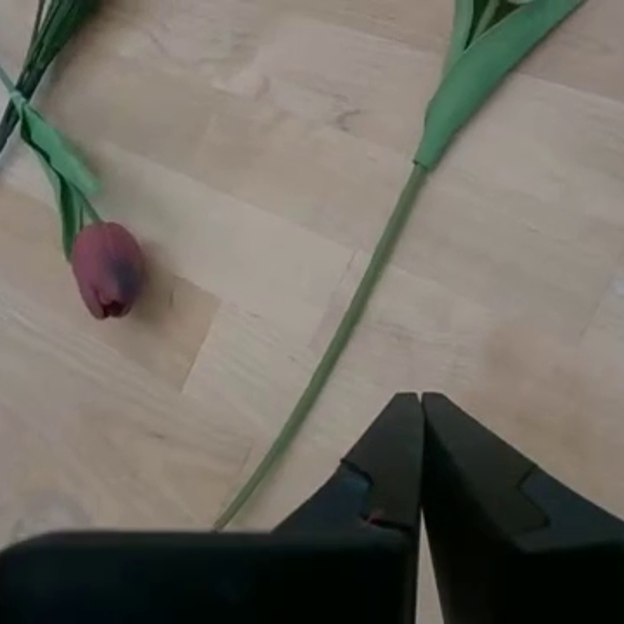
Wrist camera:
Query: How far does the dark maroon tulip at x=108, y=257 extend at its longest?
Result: approx. 0.044 m
